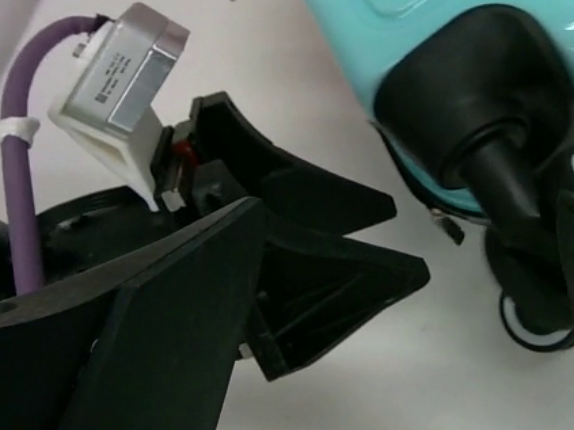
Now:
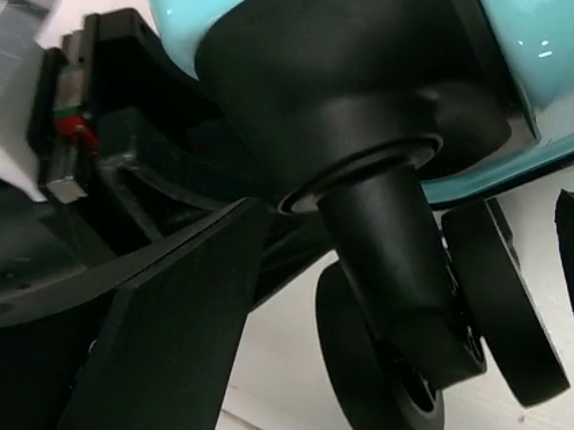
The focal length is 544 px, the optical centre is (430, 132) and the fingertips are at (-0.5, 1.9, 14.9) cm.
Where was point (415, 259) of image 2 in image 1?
[522, 190]
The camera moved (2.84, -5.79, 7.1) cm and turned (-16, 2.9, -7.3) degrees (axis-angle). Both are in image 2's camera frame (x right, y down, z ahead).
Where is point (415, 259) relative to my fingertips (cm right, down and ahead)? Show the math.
Match in image 1: (522, 190)
Lens distortion: small
With the camera's turn undone = (522, 190) rotated by (16, -2.9, 7.3) degrees = (496, 47)
Parallax in y = 47 - 259 = -212 px
Pixels from centre = 47 - 132 = -85 px
Depth = (focal length * move down - pixels from centre * move ahead) / parallax = (544 * (-5.79) - (-85) * 7.1) / (-212) = (-3149.76 - (-603.5)) / (-212) = -2546.26 / (-212) = 12.0 cm
Right of the camera = (x - centre x) * depth / focal length = (415 - 430) * 12.0 / 544 = -0.3 cm
Down from the camera = (y - centre y) * depth / focal length = (259 - 132) * 12.0 / 544 = 2.8 cm
From the fingertips = (right, down, depth) - fingertips = (-0.3, 2.8, 12.0) - (-0.5, 1.9, 14.9) = (0.2, 0.9, -2.9) cm
Between the fingers? maybe
